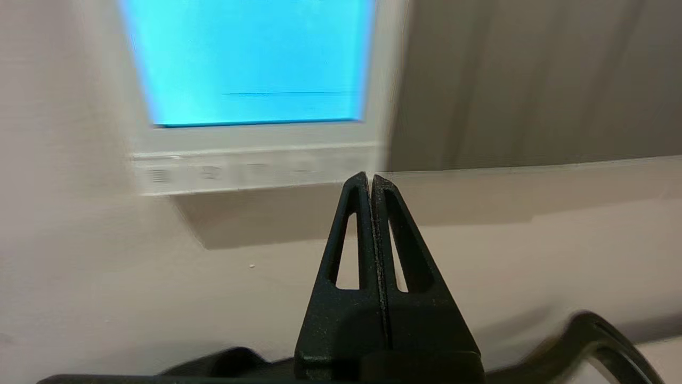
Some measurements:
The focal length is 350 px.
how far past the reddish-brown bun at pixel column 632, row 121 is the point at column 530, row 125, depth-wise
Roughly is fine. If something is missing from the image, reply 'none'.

none

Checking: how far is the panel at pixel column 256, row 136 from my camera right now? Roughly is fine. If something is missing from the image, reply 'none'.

Along the camera's viewing axis, the panel at pixel column 256, row 136 is 5 inches out.

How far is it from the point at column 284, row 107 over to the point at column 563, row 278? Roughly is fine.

Going straight from the point at column 284, row 107 to the point at column 563, row 278 covers 9 inches.

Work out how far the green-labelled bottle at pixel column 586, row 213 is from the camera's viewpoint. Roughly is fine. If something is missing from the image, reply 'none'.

none

